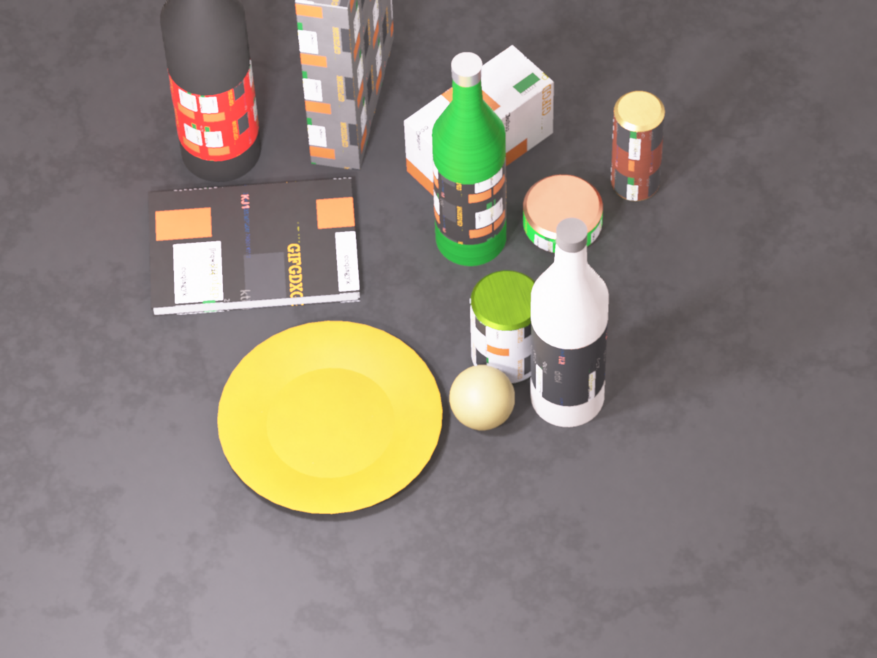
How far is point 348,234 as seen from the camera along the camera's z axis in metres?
3.208

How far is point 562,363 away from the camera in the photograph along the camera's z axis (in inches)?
117.71

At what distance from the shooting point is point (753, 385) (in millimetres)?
3113

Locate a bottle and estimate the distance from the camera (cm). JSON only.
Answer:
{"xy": [568, 333], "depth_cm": 294.1}

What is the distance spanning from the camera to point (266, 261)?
10.471ft

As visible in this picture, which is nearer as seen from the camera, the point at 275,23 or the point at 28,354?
the point at 28,354

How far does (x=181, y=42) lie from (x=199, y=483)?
1.483 feet

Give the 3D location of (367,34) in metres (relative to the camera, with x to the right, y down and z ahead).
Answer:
(-0.075, -0.313, 3.189)

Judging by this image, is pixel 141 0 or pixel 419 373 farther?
pixel 141 0

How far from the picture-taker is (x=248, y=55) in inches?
123.82

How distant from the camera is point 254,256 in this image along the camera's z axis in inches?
125.79

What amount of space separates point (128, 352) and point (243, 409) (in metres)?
0.149

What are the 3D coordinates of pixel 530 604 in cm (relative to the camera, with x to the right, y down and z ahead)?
(9.1, 27.4, 298.1)

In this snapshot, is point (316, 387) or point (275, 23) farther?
point (275, 23)

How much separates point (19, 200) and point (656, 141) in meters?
0.696

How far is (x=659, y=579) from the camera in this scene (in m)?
2.993

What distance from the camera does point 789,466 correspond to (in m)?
3.060

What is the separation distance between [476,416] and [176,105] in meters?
0.476
